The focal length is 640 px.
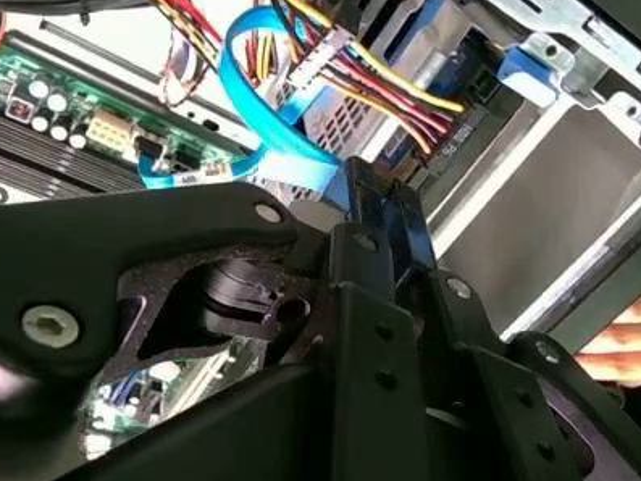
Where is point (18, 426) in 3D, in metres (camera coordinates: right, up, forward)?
(-0.033, -0.020, 0.070)

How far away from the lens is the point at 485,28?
18.2 cm

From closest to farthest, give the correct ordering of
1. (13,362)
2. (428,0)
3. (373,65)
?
(13,362) < (373,65) < (428,0)

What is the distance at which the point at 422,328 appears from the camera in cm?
12.0

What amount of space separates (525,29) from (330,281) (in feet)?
0.341

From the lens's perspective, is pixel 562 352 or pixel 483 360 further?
pixel 562 352

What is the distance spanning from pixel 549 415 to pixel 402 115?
111 millimetres

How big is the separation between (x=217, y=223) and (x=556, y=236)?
18.1 cm

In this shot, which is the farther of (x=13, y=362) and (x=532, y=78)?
(x=532, y=78)

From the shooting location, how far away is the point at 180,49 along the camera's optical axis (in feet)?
0.991

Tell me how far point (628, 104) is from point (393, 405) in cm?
15.0

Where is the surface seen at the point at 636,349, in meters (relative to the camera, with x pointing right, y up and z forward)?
(0.216, -0.075, 0.428)

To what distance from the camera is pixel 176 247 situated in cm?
9.4

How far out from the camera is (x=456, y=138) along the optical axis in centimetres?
18.2

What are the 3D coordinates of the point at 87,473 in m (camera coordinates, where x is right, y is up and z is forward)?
(-0.023, -0.023, 0.063)

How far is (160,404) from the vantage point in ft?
1.450

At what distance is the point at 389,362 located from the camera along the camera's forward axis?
0.286 ft

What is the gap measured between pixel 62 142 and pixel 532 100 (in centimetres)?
23.3

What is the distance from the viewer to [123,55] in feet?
1.023

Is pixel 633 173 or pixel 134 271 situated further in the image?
pixel 633 173

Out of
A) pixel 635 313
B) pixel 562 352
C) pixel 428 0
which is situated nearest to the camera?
pixel 562 352

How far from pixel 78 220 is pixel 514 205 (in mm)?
231

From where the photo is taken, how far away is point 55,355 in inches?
2.64
